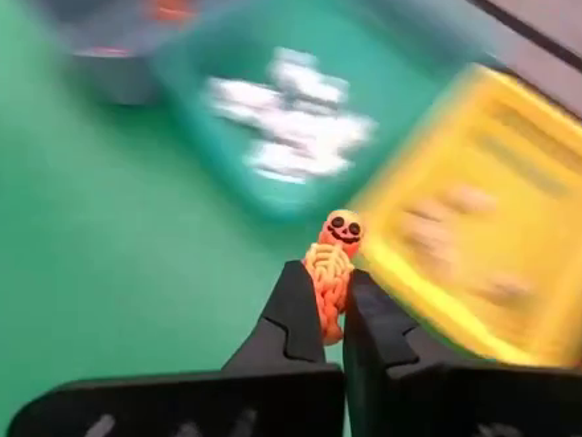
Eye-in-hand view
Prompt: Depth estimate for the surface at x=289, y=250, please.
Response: About 27.5 cm

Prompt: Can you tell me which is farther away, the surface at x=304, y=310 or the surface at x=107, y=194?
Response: The surface at x=107, y=194

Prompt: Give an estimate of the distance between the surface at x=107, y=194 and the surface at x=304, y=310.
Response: About 23.9 cm

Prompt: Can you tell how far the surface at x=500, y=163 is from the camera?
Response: About 30.4 cm

